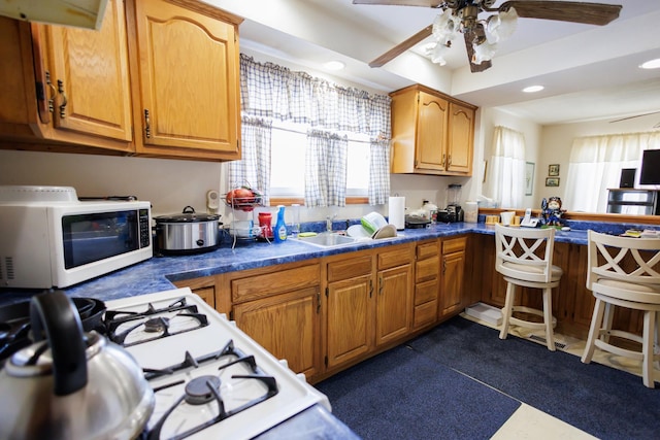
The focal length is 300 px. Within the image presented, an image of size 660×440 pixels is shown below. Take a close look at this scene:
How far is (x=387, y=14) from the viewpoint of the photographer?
203cm

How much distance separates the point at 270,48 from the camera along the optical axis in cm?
207

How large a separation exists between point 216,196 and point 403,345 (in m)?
1.82

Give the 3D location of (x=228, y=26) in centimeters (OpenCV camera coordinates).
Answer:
(-56, -106, 165)

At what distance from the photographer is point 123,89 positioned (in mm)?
1346

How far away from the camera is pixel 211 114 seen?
163cm

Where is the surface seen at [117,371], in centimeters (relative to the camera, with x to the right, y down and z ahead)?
(-27, 19, 39)

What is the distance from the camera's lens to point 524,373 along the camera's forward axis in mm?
2016

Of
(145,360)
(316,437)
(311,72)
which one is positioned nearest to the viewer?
(316,437)

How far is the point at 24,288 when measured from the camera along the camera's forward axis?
1030 mm

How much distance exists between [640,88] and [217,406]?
200 inches

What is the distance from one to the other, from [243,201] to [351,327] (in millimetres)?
1076

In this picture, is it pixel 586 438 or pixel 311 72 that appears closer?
pixel 586 438

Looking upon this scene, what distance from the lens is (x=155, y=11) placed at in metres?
1.43

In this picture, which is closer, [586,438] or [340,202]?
[586,438]

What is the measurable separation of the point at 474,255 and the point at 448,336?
91cm

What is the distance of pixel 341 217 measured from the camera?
270 centimetres

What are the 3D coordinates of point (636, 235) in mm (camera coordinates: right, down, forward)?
(2305, 116, 2262)

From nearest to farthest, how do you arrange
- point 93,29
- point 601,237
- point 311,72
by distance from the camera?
point 93,29, point 601,237, point 311,72

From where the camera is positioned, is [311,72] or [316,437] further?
[311,72]

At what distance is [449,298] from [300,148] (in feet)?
6.15

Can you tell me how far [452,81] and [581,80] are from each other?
3.36 ft

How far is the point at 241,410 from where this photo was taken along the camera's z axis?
50cm
